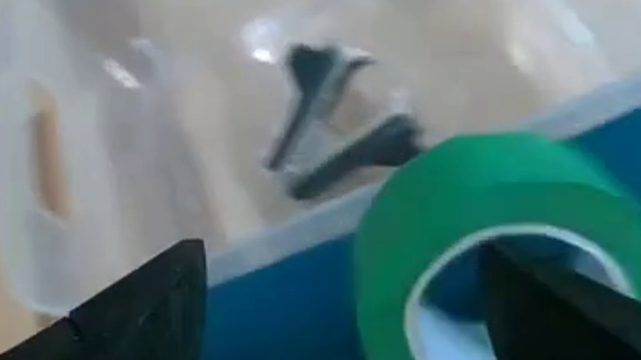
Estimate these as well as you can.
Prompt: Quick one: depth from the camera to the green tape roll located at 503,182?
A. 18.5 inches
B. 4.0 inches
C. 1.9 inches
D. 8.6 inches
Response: B. 4.0 inches

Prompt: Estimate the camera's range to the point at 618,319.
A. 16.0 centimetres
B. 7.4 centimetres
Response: B. 7.4 centimetres

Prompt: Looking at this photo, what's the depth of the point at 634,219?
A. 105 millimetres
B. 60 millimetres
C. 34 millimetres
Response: A. 105 millimetres

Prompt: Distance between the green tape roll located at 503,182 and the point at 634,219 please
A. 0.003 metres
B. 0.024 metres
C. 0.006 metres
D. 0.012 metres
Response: B. 0.024 metres

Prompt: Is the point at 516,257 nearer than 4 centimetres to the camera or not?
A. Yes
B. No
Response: B. No

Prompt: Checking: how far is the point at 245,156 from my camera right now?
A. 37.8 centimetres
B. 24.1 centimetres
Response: B. 24.1 centimetres

